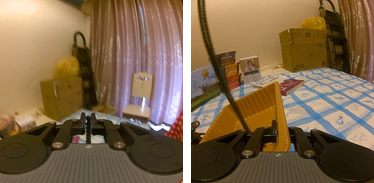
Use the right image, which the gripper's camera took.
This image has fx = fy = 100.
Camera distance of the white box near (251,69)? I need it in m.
Roughly 0.711 m.
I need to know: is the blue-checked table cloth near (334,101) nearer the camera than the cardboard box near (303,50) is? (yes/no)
Yes
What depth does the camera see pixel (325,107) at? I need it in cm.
Depth: 37.3 cm.
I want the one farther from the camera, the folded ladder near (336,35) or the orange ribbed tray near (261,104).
The folded ladder is farther.
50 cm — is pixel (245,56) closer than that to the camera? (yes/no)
No
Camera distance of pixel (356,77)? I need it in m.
The depth is 0.696 m.
